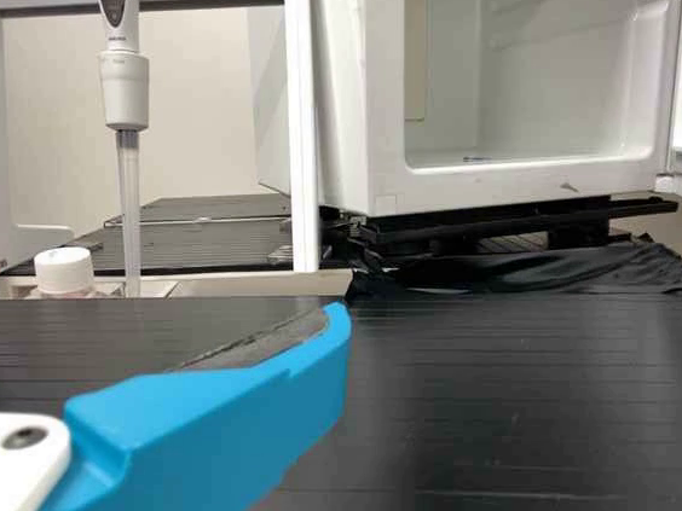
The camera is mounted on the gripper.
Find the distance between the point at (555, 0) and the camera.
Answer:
Around 583 millimeters
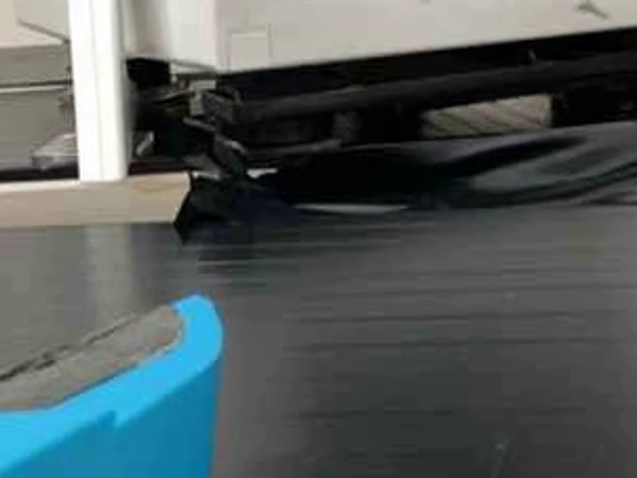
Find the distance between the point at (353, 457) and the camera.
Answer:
Around 198 millimeters
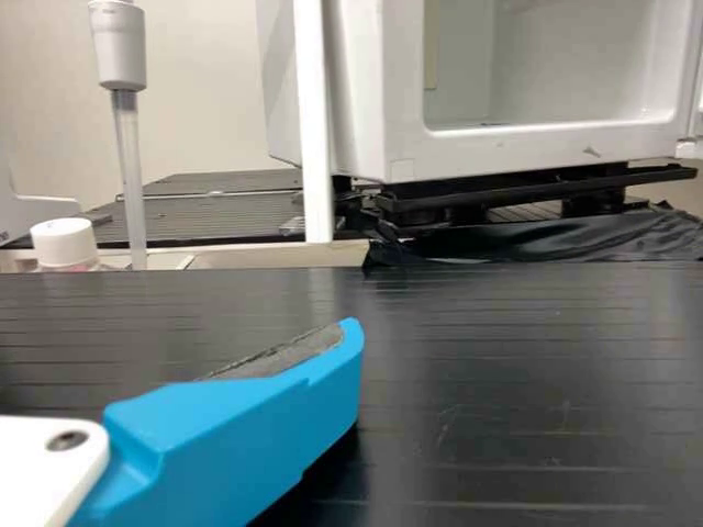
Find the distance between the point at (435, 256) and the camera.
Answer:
Around 366 millimeters
